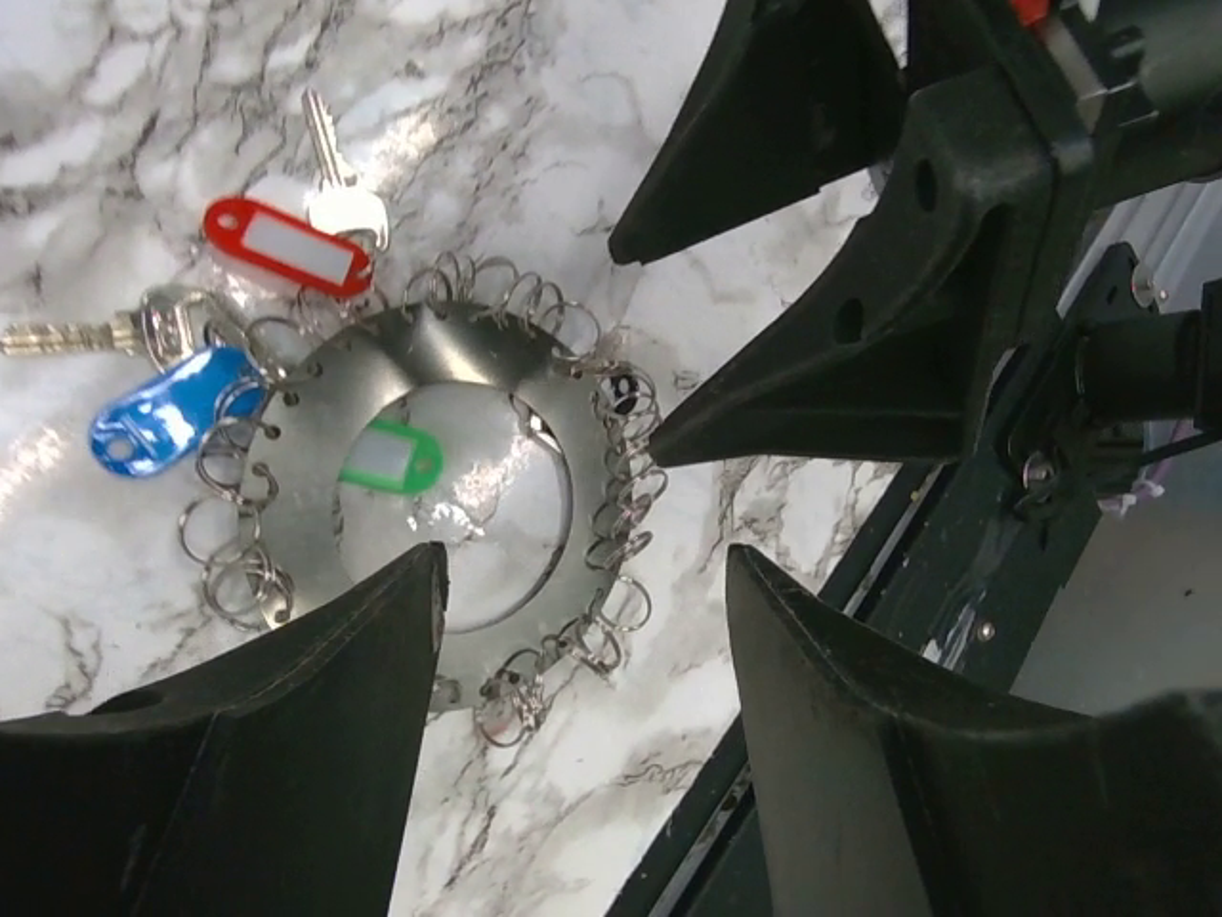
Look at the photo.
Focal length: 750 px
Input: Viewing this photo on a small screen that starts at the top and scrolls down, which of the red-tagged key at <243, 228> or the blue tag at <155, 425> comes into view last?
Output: The blue tag.
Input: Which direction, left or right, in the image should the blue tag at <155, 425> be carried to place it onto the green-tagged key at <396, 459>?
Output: Right.
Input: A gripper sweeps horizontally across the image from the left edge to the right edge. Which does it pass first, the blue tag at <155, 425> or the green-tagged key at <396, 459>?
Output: The blue tag.
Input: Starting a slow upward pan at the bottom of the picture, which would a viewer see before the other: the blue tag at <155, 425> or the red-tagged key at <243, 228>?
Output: The blue tag.
